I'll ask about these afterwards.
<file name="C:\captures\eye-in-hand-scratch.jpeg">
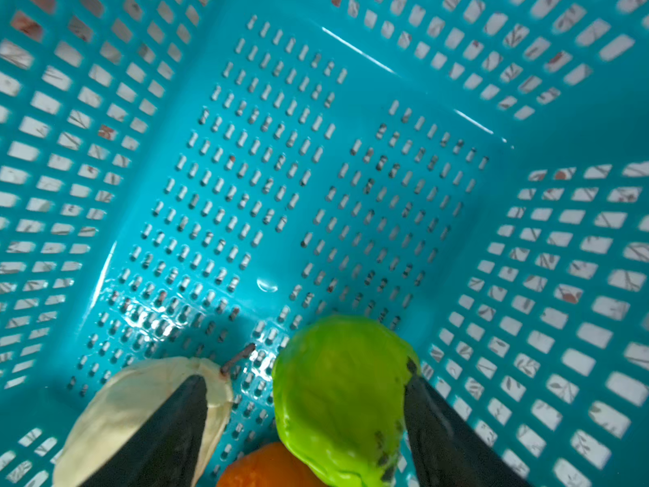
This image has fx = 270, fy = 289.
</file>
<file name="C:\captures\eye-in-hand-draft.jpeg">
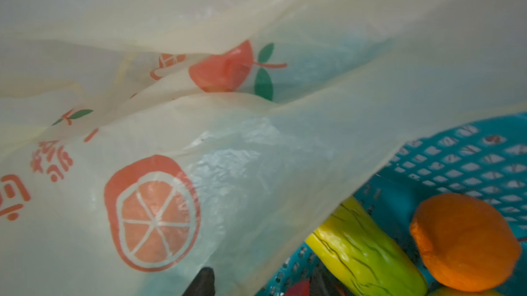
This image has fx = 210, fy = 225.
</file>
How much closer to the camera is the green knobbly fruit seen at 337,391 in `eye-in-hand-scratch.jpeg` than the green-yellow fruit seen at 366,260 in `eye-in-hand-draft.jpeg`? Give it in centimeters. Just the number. 3.5
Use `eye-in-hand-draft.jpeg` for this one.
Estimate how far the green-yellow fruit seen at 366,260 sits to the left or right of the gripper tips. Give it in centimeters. right by 7.3
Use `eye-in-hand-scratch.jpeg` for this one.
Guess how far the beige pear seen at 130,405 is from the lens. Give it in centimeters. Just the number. 12.5
